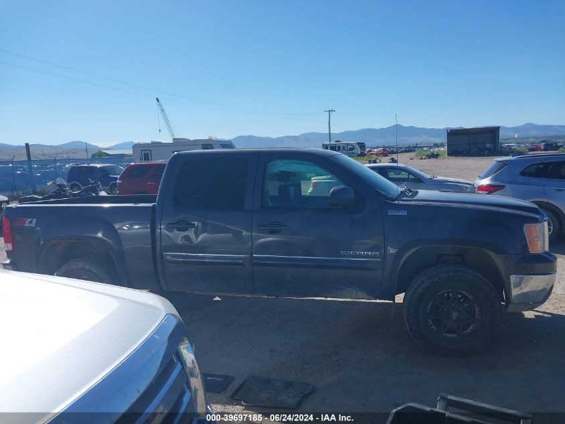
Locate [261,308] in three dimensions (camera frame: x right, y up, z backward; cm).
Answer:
(-26, -120, -614)

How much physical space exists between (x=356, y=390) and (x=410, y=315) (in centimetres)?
94

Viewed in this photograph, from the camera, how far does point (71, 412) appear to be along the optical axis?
1677 mm

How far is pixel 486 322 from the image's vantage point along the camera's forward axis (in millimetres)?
4483

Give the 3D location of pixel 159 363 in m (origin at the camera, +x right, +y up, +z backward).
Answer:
(-0.54, -0.66, -2.15)

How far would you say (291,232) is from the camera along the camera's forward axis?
4812mm

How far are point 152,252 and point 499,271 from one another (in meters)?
3.47

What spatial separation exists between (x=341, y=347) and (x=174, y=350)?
9.43 feet

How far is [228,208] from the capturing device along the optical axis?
506 cm

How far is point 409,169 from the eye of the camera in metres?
13.3

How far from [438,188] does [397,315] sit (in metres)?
7.59

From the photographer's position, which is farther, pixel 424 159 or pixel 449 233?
pixel 424 159

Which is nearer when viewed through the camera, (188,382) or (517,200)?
(188,382)

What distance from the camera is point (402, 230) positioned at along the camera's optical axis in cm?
459

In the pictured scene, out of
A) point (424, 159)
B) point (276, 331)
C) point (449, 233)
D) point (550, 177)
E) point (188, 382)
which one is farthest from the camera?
point (424, 159)

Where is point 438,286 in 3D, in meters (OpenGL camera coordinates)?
(1.44, -0.69, -4.54)

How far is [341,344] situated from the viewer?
496 cm

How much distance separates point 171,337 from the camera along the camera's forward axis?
239 cm

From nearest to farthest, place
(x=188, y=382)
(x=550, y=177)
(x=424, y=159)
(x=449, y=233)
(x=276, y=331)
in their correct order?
1. (x=188, y=382)
2. (x=449, y=233)
3. (x=276, y=331)
4. (x=550, y=177)
5. (x=424, y=159)

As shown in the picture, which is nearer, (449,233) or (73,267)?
(449,233)

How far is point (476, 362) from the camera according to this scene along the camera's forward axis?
4495 mm

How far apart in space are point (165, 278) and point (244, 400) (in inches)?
70.8

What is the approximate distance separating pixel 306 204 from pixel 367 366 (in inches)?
65.1
